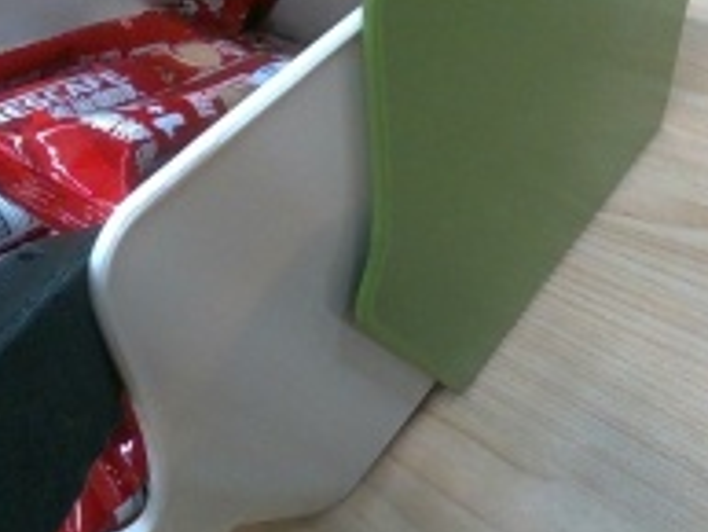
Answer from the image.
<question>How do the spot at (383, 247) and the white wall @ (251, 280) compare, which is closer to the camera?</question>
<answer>the white wall @ (251, 280)</answer>
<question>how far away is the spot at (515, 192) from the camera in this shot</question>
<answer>~168 mm</answer>
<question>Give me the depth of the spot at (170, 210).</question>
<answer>~84 mm</answer>
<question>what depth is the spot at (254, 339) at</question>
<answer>~107 mm</answer>
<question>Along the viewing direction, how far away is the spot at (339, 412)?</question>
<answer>~158 mm</answer>
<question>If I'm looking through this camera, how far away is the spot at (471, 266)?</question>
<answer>~165 mm</answer>
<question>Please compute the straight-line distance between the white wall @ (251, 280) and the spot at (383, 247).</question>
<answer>~32 mm</answer>
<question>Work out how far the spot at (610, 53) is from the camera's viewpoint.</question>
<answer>~182 mm</answer>
